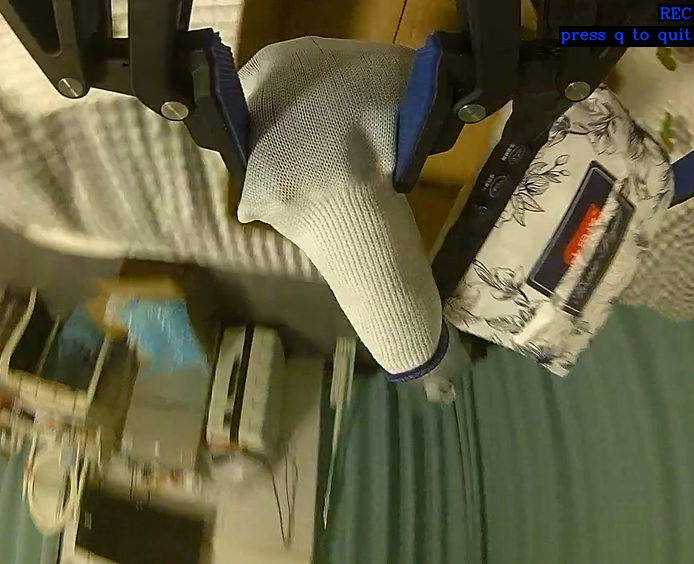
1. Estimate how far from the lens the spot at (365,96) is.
The camera is 10 cm from the spot at (365,96).
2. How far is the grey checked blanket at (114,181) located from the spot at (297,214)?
Roughly 34 cm in a straight line.
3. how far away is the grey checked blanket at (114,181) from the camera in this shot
Close to 33 cm.
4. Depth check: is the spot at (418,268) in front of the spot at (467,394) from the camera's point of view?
Yes
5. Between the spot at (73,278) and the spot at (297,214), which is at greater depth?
It would be the spot at (73,278).
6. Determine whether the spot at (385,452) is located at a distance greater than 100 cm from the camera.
Yes
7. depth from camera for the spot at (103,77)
That's 6 cm.
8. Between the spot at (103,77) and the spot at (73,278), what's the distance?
It's about 203 cm.
